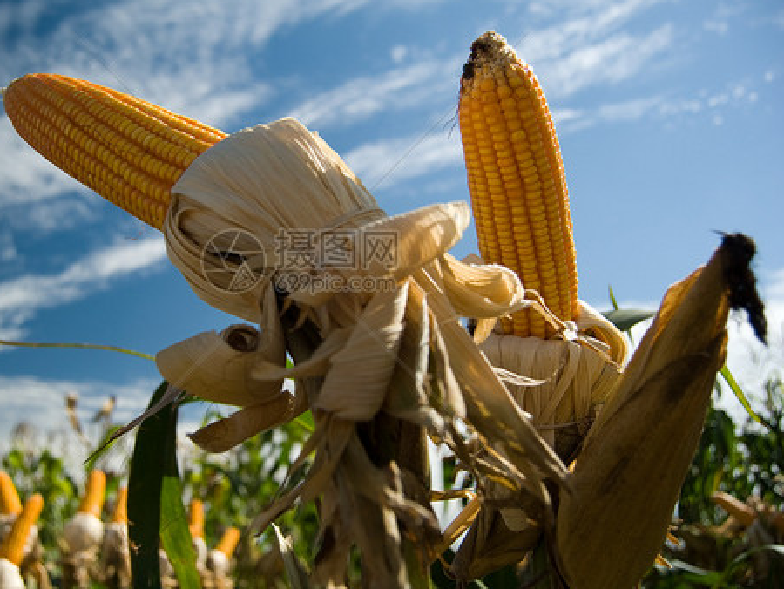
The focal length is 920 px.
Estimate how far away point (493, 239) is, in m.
0.488
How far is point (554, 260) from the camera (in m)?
0.482
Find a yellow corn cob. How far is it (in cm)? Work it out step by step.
Position in the image: (518, 182)
Edges: (486, 35), (546, 331)
Span in pixels = √((546 − 486)² + (331 − 35)²) = 302 px
True span ≈ 15.5 cm
Distance = focal length × true span ÷ span in pixels = 920 × 15.5 ÷ 302 = 47.2 cm
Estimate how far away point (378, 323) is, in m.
0.342
